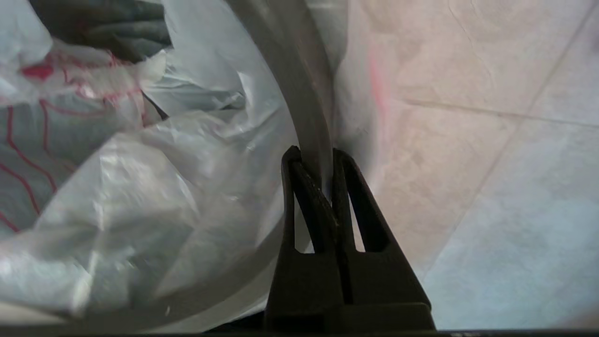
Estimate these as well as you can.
Would you say the surface at 173,277 sits under 30 cm away from the camera? Answer yes or no. -> Yes.
Which is closer: the surface at 579,239, the surface at 105,166? -> The surface at 105,166.
What is the depth value of the surface at 81,82? -> About 20.2 cm.
